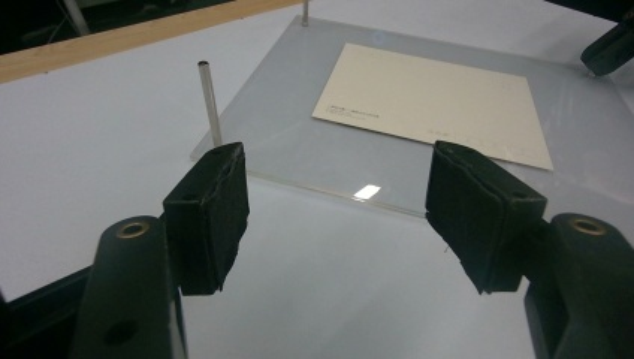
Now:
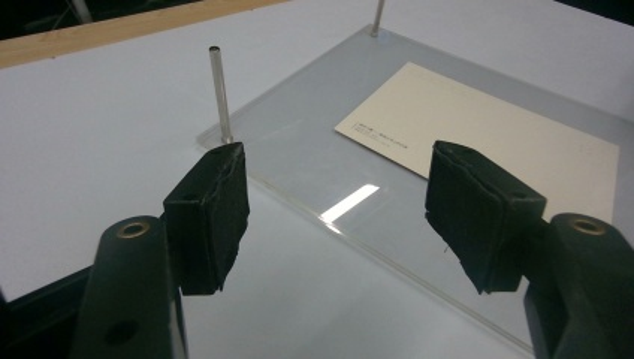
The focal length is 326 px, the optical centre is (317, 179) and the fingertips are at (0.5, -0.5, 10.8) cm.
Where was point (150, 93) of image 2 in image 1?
[141, 105]
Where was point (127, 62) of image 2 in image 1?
[119, 74]
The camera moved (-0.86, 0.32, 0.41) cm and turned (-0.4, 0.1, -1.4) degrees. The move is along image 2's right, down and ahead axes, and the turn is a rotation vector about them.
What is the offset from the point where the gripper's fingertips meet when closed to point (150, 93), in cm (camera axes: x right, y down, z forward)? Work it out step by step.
Match in image 1: (141, 105)
Lens distortion: small
Without the rotation = (141, 105) rotated by (0.4, -0.1, 1.4) degrees = (142, 98)
Shift in x = 142 − 150 = -8 px, too small to triangulate
Depth by eye ≈ 25.9 cm
Right of the camera = (x − centre x) × depth ÷ focal length = (150 − 317) × 25.9 ÷ 326 = -13.3 cm
Down from the camera = (y − centre y) × depth ÷ focal length = (93 − 179) × 25.9 ÷ 326 = -6.8 cm
From the fingertips = (right, down, depth) − fingertips = (-13.3, -6.8, 25.9) − (0.5, -0.5, 10.8) = (-13.8, -6.3, 15.1) cm
Is that point where the fingertips would close? no
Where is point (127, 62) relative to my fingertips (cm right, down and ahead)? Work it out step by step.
Match in image 1: (119, 74)
Lens distortion: small
Without the rotation = (119, 74) rotated by (0.4, -0.1, 1.4) degrees = (120, 67)
Shift in x = 120 − 127 = -7 px, too small to triangulate
Depth by eye ≈ 28.5 cm
Right of the camera ≈ -16.8 cm
Down from the camera ≈ -10.4 cm
From the fingertips = (right, down, depth) − fingertips = (-16.8, -10.4, 28.5) − (0.5, -0.5, 10.8) = (-17.3, -9.9, 17.7) cm
Is that point where the fingertips would close? no
